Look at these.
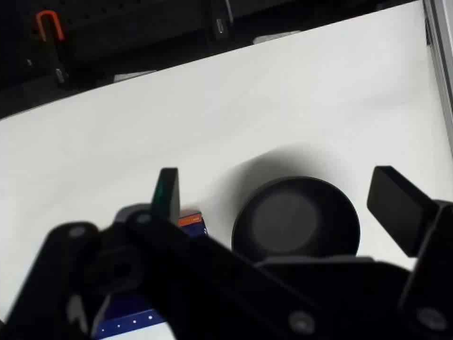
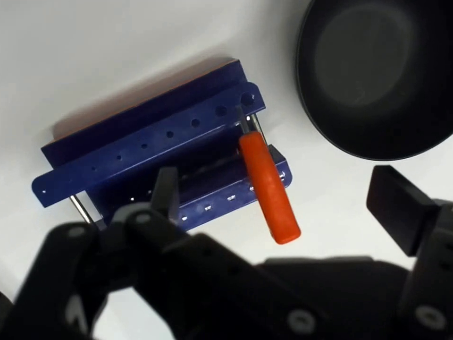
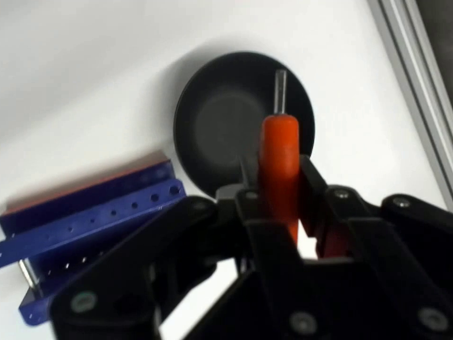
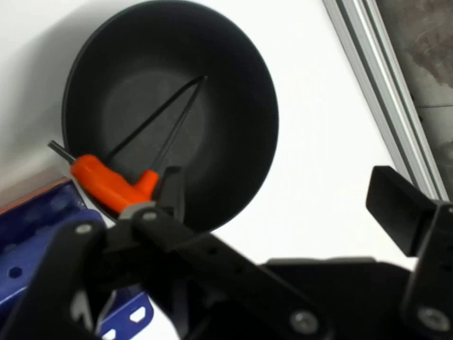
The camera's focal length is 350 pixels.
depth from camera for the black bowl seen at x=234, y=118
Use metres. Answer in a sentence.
Along the camera's viewing axis, the black bowl seen at x=234, y=118 is 0.332m out.
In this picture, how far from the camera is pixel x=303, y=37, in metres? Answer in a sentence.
Seen from the camera, pixel x=303, y=37 lies at a depth of 0.407m.
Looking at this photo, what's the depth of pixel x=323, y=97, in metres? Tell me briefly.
The distance between the lens and pixel x=323, y=97 is 0.426m.
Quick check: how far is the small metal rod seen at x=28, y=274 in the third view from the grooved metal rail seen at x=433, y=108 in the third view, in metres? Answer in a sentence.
From the small metal rod seen at x=28, y=274 in the third view to the grooved metal rail seen at x=433, y=108 in the third view it is 0.540m.
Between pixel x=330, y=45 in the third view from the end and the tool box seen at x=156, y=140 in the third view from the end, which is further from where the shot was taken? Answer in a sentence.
Of the tool box seen at x=156, y=140 in the third view from the end and pixel x=330, y=45 in the third view from the end, the more distant from the viewpoint is pixel x=330, y=45 in the third view from the end.
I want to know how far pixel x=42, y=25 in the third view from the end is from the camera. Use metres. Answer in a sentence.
From where the picture was taken, pixel x=42, y=25 in the third view from the end is about 0.319m away.
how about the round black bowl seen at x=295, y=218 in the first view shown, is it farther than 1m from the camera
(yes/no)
No
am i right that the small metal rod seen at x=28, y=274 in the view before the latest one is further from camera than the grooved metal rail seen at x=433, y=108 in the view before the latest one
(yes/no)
No
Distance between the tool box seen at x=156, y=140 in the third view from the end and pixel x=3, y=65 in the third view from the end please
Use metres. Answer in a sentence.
The vector from the tool box seen at x=156, y=140 in the third view from the end to pixel x=3, y=65 in the third view from the end has a length of 0.172m.
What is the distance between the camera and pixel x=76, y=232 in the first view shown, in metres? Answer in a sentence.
Relative to the camera, pixel x=76, y=232 in the first view shown sits at a depth of 0.102m.
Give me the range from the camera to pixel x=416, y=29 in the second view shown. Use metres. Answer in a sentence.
The z-distance from the camera to pixel x=416, y=29 in the second view shown is 0.335m.
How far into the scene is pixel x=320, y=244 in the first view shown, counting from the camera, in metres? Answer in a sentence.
Pixel x=320, y=244 in the first view shown is at a depth of 0.504m.
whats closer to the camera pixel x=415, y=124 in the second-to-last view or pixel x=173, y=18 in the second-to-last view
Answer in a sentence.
Of the two, pixel x=415, y=124 in the second-to-last view and pixel x=173, y=18 in the second-to-last view, the one nearest the camera is pixel x=173, y=18 in the second-to-last view.
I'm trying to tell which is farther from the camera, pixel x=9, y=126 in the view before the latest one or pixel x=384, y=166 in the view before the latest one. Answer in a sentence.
Of pixel x=9, y=126 in the view before the latest one and pixel x=384, y=166 in the view before the latest one, the camera is farther from pixel x=384, y=166 in the view before the latest one.
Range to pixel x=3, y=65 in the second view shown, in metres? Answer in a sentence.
The camera is separated from pixel x=3, y=65 in the second view shown by 0.326m.
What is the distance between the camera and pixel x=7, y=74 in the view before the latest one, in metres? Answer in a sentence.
Pixel x=7, y=74 in the view before the latest one appears at a camera distance of 0.385m.
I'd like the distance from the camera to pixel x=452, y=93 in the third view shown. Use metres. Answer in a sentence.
The camera is separated from pixel x=452, y=93 in the third view shown by 0.488m.
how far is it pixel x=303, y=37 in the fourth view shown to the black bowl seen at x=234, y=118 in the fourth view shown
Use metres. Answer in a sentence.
Going straight from pixel x=303, y=37 in the fourth view shown to the black bowl seen at x=234, y=118 in the fourth view shown covers 0.155m.
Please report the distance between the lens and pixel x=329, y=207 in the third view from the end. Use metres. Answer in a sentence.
Along the camera's viewing axis, pixel x=329, y=207 in the third view from the end is 0.391m out.
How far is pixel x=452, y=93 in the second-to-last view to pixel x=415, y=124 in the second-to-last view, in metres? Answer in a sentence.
The distance of pixel x=452, y=93 in the second-to-last view from pixel x=415, y=124 in the second-to-last view is about 0.059m.
